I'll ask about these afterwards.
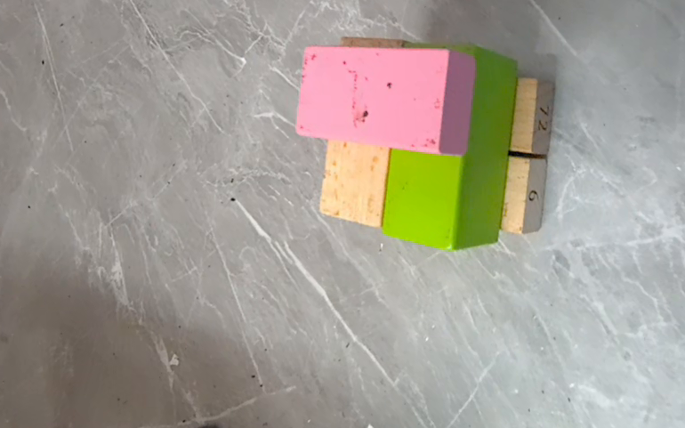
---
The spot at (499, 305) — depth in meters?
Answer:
about 0.225 m
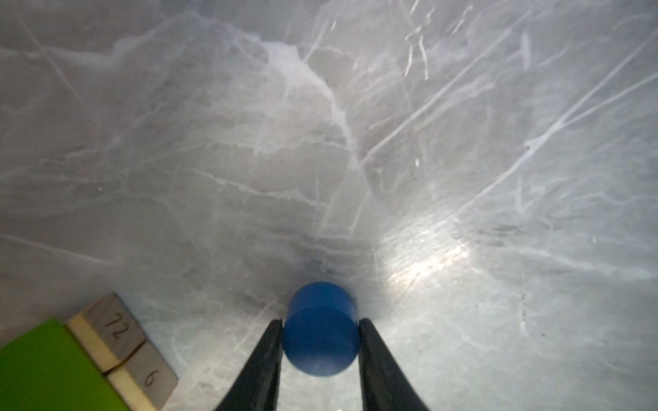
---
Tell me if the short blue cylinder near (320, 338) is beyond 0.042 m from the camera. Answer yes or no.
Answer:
yes
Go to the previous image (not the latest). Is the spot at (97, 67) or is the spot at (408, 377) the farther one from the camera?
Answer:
the spot at (97, 67)
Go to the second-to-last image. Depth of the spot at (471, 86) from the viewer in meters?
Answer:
about 0.176 m
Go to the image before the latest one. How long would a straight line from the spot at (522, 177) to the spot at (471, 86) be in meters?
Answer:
about 0.041 m
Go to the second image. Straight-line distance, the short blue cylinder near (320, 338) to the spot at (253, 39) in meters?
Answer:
about 0.105 m
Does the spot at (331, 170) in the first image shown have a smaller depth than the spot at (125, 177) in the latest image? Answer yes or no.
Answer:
no
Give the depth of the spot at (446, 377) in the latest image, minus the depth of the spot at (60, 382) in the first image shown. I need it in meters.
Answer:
-0.346 m
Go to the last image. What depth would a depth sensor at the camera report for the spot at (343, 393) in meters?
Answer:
about 0.110 m
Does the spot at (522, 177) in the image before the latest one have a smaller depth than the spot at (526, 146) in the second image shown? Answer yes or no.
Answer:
no
